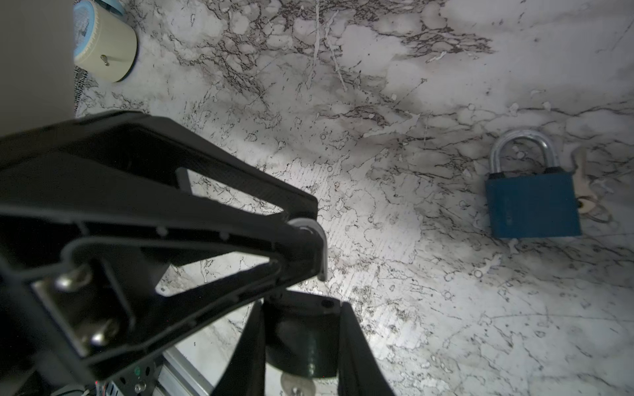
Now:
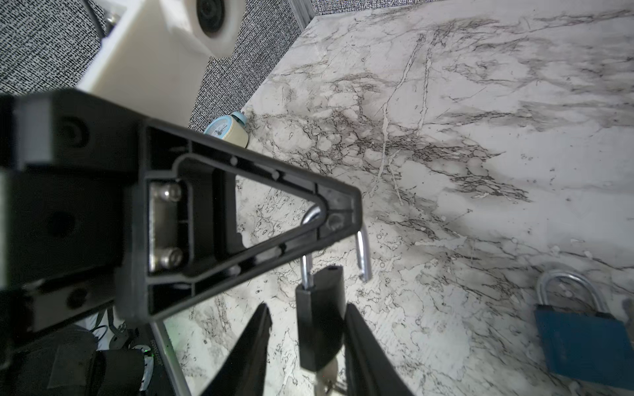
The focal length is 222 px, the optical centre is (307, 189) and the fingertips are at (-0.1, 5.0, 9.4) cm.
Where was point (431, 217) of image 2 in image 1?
[380, 99]
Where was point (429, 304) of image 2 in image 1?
[381, 198]
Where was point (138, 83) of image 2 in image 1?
out of view
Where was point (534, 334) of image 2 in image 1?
[482, 203]
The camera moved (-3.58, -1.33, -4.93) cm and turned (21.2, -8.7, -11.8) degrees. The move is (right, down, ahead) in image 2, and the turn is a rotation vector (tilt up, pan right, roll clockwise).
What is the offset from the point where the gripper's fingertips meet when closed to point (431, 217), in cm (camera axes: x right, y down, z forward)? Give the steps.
In image 1: (380, 99)
Lens distortion: small, but non-square pixels can throw off triangulation
Depth: about 24.8 cm
Right of the camera: about 13.9 cm
Down from the camera: about 2.9 cm
From the fingertips = (right, down, depth) - fingertips = (13.9, 2.9, 24.8) - (-0.1, 5.0, 9.4) = (14.0, -2.1, 15.4) cm
Between the fingers? no
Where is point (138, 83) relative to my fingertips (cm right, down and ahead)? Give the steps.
In image 1: out of view, so can't triangulate
Depth: about 9.1 cm
Right of the camera: about -7.0 cm
Down from the camera: about -4.1 cm
From the fingertips = (right, down, depth) - fingertips = (-7.0, -4.1, 9.1) - (-0.1, 5.0, 9.4) = (-6.9, -9.1, -0.3) cm
Between the fingers? no
